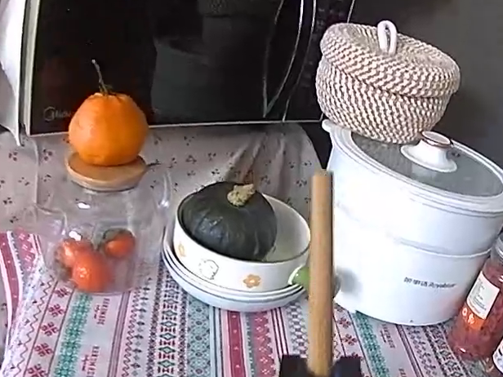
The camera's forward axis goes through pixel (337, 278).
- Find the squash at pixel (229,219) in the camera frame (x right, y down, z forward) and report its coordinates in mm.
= (-88, -25, 490)
